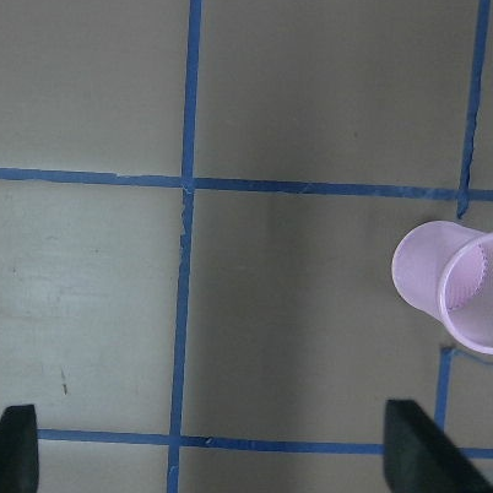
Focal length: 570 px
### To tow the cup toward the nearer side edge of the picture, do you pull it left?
no

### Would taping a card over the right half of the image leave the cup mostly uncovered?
no

